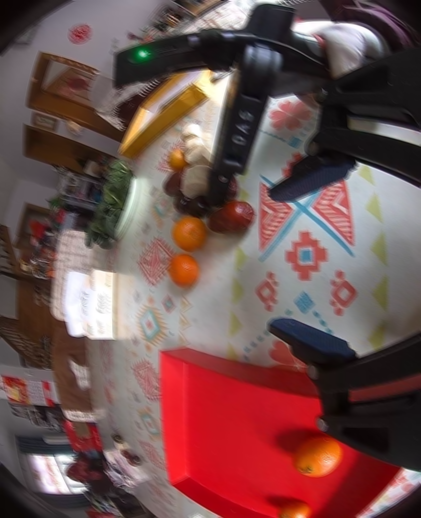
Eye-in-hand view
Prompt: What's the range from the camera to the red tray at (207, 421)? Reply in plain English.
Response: Roughly 16.2 centimetres.

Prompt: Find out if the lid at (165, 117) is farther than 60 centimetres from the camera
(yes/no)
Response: no

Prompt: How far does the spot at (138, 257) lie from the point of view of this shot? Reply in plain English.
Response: 31.6 centimetres or so.

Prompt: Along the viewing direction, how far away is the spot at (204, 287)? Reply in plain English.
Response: Somewhere near 20.4 centimetres.

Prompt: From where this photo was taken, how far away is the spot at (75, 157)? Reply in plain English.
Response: Approximately 251.2 centimetres.

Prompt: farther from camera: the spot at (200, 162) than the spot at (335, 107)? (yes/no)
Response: yes

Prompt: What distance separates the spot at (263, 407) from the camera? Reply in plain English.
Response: It's roughly 13.1 centimetres from the lens.

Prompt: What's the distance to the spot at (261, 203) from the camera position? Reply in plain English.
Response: Maybe 17.6 centimetres.

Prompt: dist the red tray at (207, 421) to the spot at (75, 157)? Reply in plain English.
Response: Roughly 398.3 centimetres.

